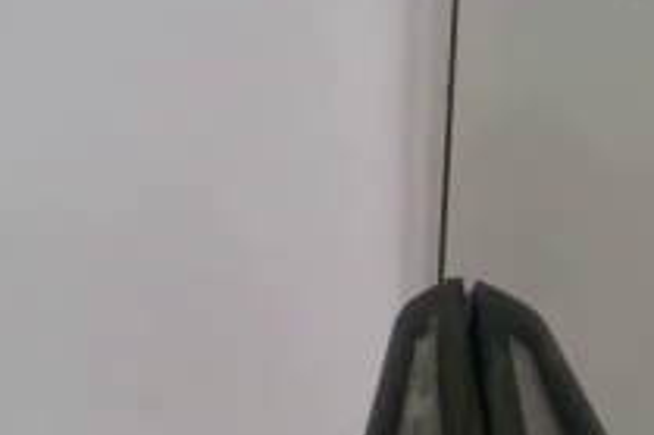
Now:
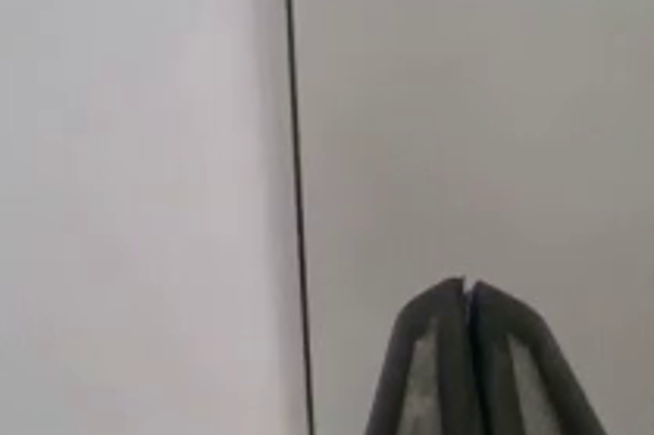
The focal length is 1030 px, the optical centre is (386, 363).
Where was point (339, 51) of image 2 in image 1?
[501, 52]
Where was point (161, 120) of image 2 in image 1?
[306, 109]
